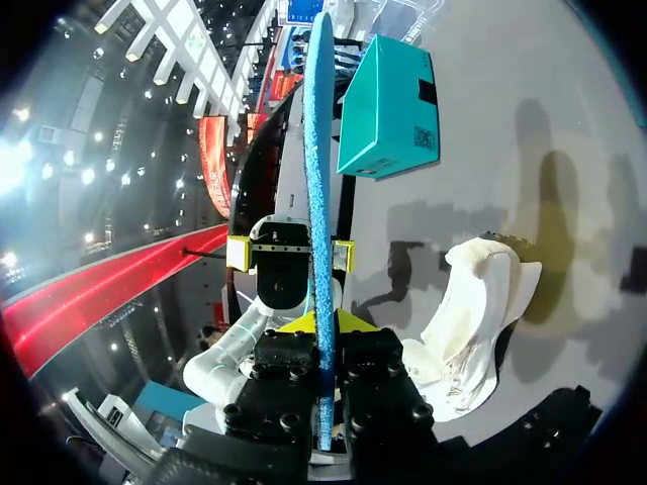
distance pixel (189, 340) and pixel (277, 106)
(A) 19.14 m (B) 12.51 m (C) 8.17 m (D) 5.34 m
C

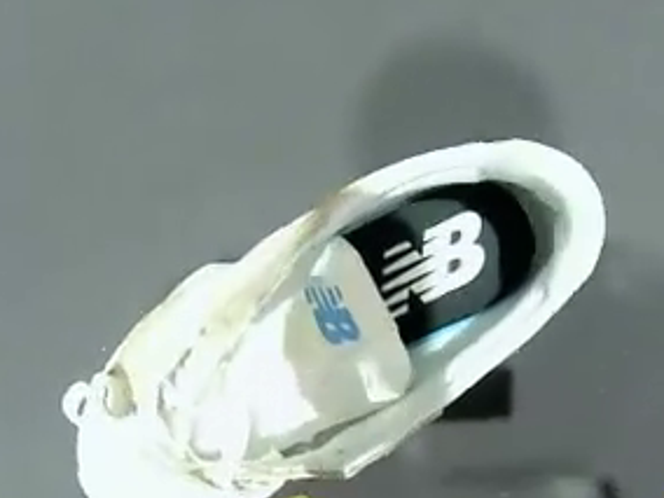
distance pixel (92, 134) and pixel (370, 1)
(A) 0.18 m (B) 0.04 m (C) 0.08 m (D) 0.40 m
A

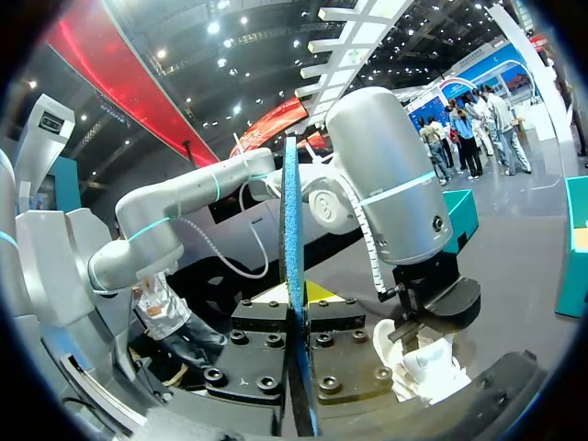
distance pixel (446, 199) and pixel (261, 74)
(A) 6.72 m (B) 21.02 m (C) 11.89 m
A

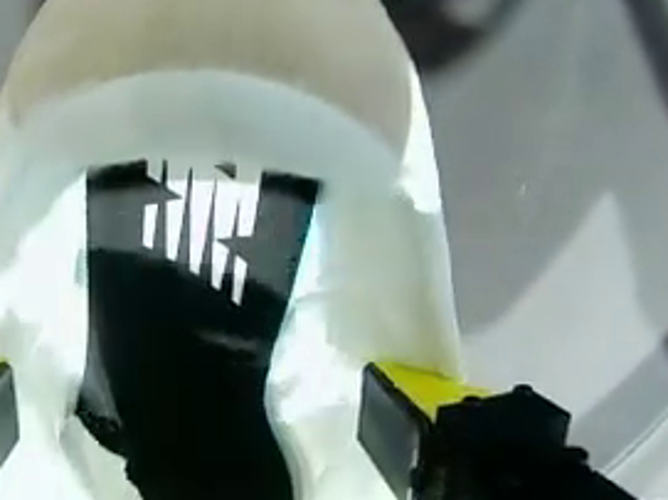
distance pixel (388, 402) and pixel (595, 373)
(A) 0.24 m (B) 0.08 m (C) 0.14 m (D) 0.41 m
A

